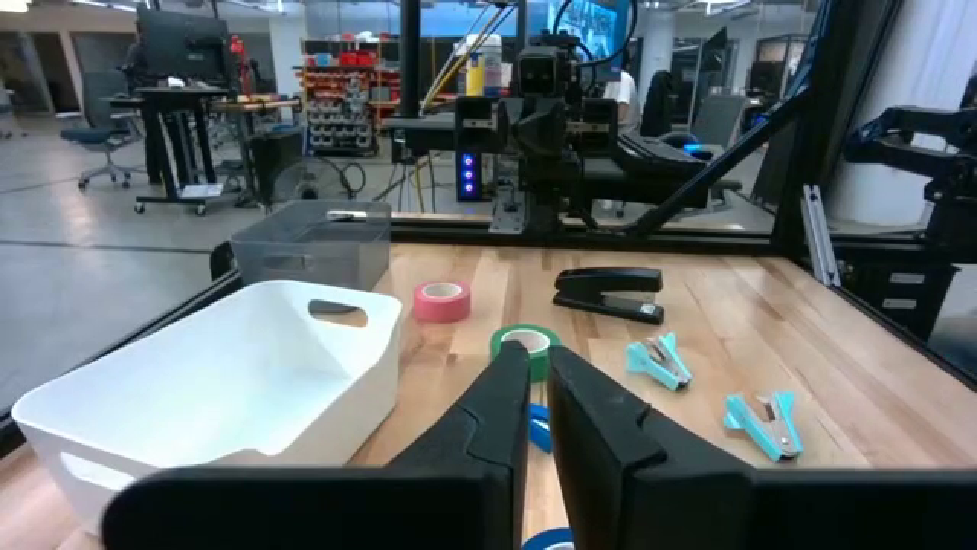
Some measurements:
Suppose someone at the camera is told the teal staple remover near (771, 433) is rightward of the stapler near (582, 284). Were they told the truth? Yes
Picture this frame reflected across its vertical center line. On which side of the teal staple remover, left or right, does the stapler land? Right
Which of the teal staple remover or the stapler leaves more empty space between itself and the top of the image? The teal staple remover
